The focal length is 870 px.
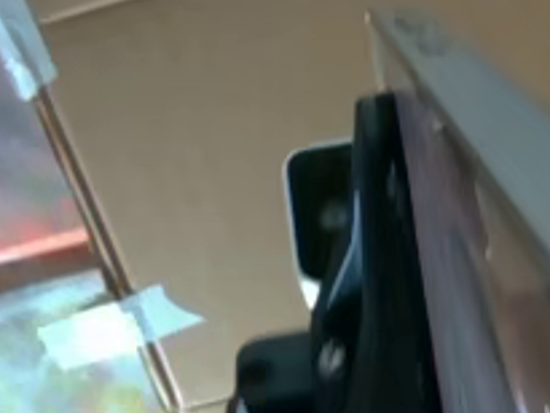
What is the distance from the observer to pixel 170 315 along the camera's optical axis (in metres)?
0.88

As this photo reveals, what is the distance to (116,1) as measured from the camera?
0.82m

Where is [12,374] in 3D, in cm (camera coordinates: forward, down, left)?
(94.0, 17.1, 25.6)

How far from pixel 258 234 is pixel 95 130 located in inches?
6.78

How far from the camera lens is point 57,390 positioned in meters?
0.93

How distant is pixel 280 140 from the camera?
0.82 meters

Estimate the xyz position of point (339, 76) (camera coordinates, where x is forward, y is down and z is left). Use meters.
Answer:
(0.790, -0.115, -0.060)

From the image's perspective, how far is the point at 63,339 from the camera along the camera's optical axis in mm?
918

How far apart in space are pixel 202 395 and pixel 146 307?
0.10 metres

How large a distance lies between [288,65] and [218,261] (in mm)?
198

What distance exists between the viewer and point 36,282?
90.7 cm

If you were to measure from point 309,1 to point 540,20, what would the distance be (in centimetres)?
20.0

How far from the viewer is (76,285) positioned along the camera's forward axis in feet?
2.95

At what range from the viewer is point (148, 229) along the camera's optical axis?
0.86 metres

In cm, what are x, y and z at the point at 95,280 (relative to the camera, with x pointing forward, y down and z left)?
(89.3, 7.3, 16.6)

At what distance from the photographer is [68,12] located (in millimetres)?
828
